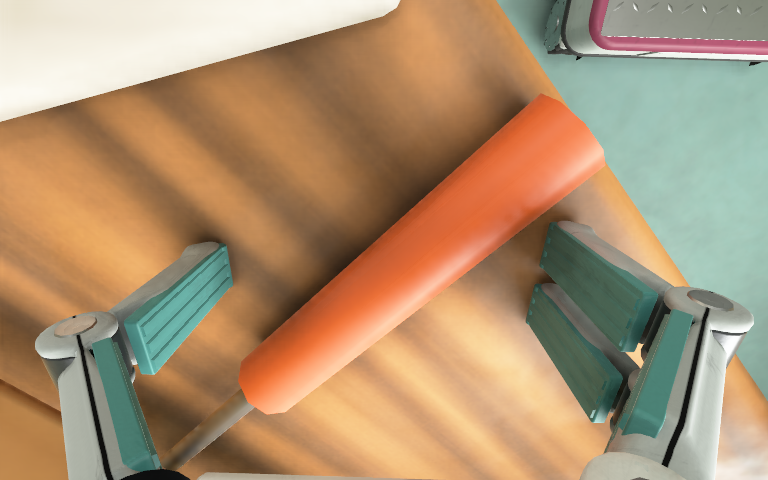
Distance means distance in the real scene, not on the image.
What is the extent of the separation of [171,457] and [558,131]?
0.20 metres

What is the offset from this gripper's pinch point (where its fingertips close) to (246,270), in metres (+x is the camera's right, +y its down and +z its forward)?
(-0.054, 0.000, 0.002)

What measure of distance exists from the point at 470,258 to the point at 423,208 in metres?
0.02

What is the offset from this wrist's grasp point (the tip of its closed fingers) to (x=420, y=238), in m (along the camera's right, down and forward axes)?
(0.011, -0.012, -0.030)

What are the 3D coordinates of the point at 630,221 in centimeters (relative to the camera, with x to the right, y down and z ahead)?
(9.0, -0.7, 12.3)

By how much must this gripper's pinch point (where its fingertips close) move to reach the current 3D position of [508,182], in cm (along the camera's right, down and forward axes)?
(3.4, -2.7, -4.0)

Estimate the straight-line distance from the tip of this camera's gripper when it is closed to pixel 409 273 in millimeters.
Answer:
30

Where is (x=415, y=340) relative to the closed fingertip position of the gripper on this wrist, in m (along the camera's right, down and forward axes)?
(0.014, 0.032, 0.015)

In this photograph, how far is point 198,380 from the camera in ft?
0.51

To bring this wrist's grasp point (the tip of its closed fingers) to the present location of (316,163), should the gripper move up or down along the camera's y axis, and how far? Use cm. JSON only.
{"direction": "up", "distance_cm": 3.8}

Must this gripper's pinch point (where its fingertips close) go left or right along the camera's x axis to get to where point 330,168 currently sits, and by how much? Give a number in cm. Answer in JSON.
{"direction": "left", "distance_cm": 1.8}

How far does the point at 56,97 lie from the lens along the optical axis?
9.0cm

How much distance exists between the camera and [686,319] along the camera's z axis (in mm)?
69

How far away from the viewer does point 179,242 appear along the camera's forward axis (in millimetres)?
127

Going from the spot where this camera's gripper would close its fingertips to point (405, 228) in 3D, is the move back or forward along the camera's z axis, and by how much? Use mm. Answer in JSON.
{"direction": "back", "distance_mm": 26}

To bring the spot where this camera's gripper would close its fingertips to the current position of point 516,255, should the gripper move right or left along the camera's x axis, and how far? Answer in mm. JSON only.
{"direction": "right", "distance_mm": 51}

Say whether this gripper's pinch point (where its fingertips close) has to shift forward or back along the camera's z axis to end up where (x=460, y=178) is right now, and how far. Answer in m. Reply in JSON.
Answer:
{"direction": "back", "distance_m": 0.032}

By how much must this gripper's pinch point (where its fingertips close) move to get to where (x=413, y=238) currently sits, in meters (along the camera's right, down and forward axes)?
(0.009, -0.012, -0.029)

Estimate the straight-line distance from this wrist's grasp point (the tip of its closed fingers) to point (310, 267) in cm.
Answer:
2.9
